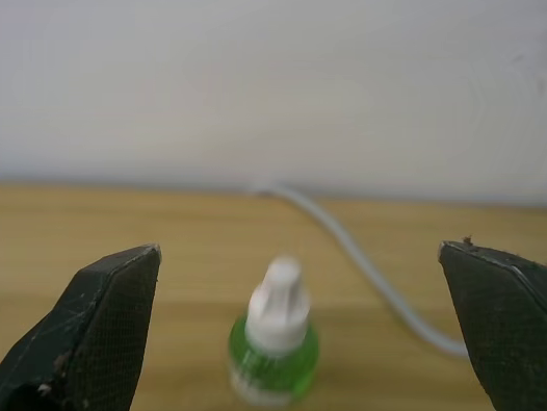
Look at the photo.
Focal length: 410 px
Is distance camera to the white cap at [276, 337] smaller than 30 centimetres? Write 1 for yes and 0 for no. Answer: 1
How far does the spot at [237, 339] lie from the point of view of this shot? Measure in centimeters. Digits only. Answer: 18
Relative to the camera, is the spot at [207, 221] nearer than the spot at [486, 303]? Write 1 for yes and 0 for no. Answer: 0
